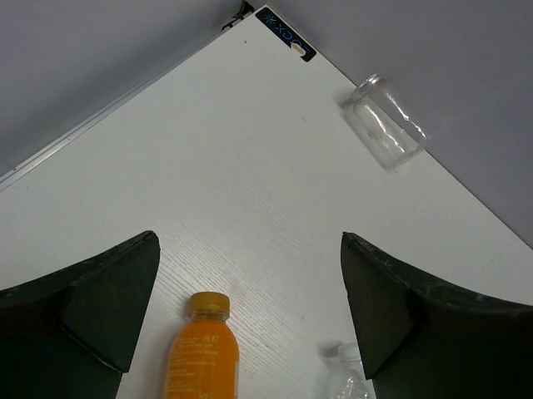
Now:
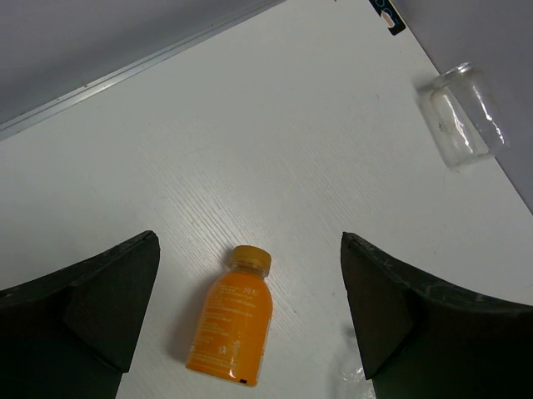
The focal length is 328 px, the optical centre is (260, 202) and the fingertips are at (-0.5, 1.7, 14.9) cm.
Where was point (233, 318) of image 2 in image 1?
[197, 371]
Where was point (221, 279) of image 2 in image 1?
[182, 332]
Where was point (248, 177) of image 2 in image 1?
[193, 223]
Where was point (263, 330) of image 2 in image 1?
[231, 376]
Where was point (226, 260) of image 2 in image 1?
[185, 311]
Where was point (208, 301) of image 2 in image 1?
[171, 358]
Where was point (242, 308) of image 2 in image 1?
[206, 358]
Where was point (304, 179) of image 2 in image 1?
[249, 212]
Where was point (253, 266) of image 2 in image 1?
[211, 311]
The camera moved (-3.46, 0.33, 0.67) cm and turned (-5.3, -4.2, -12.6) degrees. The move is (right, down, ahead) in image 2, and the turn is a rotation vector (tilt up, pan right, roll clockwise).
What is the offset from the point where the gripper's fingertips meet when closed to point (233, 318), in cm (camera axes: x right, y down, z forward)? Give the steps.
Same point in image 1: (197, 371)
Lens distortion: small
Corrected for the turn = (197, 371) rotated by (5.3, 4.2, 12.6) degrees = (193, 318)
Shift in x = 193 - 233 = -40 px
Pixels from centre = 193 - 260 = -67 px
Depth = (focal length * move right - pixels from centre * move ahead) / shift = (328 * (-3.46) - (-67) * 0.67) / (-40) = (-1134.88 - (-44.89)) / (-40) = -1089.99 / (-40) = 27.2 cm
Right of the camera = (x - centre x) * depth / focal length = (233 - 260) * 27.2 / 328 = -2.2 cm
Down from the camera = (y - centre y) * depth / focal length = (318 - 202) * 27.2 / 328 = 9.6 cm
From the fingertips = (right, down, depth) - fingertips = (-2.2, 9.6, 27.2) - (-0.5, 1.7, 14.9) = (-1.7, 7.9, 12.3) cm
If I closed now, would that point be between the fingertips? no
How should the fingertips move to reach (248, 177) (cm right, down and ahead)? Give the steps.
Same point in image 1: (193, 223)
Lens distortion: small
Corrected for the turn = (193, 223) rotated by (5.3, 4.2, 12.6) degrees = (218, 180)
Shift in x = 218 - 248 = -30 px
Pixels from centre = 218 - 260 = -42 px
Depth = (focal length * move right - pixels from centre * move ahead) / shift = (328 * (-3.46) - (-42) * 0.67) / (-30) = (-1134.88 - (-28.14)) / (-30) = -1106.74 / (-30) = 36.9 cm
Right of the camera = (x - centre x) * depth / focal length = (248 - 260) * 36.9 / 328 = -1.3 cm
Down from the camera = (y - centre y) * depth / focal length = (177 - 202) * 36.9 / 328 = -2.8 cm
From the fingertips = (right, down, depth) - fingertips = (-1.3, -2.8, 36.9) - (-0.5, 1.7, 14.9) = (-0.8, -4.5, 22.0) cm
If I closed now, would that point be between the fingertips? no
